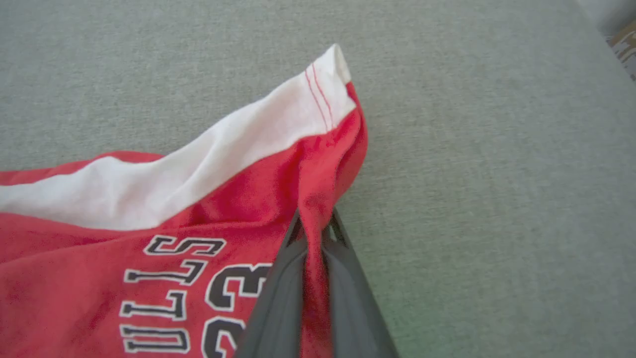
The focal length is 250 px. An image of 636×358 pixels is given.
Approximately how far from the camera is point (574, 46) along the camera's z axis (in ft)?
0.548

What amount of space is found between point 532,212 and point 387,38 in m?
0.134

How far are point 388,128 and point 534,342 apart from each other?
12.3 centimetres

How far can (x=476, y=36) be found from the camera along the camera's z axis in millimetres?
163

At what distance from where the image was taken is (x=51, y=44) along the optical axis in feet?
0.507

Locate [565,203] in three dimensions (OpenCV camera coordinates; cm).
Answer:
(13.4, 0.3, 12.8)

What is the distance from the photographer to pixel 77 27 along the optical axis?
160mm

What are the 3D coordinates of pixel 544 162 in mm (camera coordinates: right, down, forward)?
(128, -20, 135)

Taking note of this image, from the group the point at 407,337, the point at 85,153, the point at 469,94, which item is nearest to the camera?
the point at 407,337

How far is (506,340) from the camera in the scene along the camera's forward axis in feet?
0.344

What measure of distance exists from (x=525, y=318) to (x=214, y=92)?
195mm

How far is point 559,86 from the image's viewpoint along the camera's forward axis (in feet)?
0.502

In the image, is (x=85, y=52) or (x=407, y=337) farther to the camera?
(x=85, y=52)

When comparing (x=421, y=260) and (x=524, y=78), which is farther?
(x=524, y=78)

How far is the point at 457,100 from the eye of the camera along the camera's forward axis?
5.69 inches

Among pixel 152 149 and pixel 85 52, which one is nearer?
pixel 152 149

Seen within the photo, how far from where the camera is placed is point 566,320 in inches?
4.25

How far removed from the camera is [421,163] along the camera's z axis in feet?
0.428

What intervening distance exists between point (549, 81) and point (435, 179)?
0.375ft

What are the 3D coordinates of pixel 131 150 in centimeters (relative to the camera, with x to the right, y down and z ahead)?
(-9.7, -2.4, 12.5)

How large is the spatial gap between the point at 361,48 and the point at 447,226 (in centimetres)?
11.9

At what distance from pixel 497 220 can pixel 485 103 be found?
2.83 inches

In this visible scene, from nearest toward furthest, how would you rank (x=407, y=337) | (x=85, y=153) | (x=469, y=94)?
1. (x=407, y=337)
2. (x=85, y=153)
3. (x=469, y=94)
